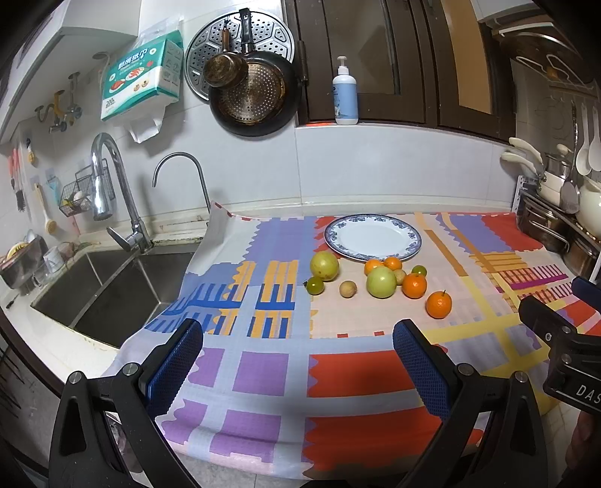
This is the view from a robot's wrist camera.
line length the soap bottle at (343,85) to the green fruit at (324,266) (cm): 43.2
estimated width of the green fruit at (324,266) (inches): 2.0
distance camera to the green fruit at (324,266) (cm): 37.1
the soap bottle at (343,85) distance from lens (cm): 43.4
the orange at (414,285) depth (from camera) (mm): 320
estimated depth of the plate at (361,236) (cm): 51.0
